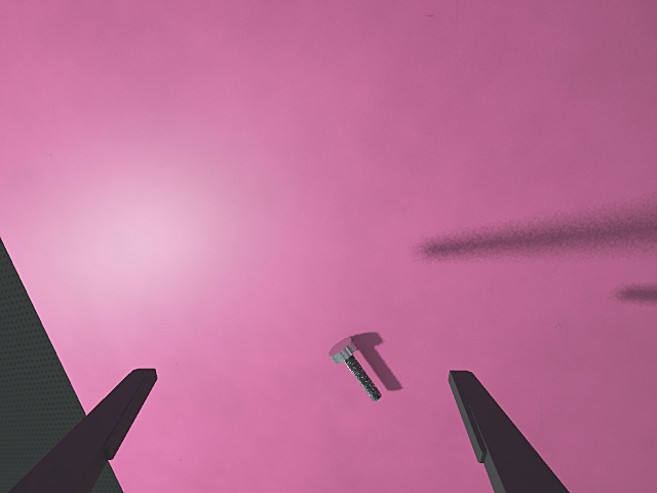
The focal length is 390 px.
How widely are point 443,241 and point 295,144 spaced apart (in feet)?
0.264

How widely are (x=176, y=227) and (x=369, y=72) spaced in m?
0.126

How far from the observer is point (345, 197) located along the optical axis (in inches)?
7.09

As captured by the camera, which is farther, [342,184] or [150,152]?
[150,152]

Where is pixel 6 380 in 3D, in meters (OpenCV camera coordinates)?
(-1.113, 0.463, 1.349)

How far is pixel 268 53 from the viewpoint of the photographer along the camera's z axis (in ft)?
0.557

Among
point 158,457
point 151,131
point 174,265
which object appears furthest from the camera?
point 158,457

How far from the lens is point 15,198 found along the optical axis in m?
0.234

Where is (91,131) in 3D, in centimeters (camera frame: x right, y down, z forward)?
(-12.5, -6.0, 20.6)

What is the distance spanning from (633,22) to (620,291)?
10.0cm

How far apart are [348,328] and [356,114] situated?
10.4 centimetres

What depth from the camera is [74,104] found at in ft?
0.668

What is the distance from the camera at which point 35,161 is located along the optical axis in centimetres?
22.2

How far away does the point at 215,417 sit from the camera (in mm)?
245

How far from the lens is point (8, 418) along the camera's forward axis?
1.414 metres

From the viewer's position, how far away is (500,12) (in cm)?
14.3

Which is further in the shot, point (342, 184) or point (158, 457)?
point (158, 457)
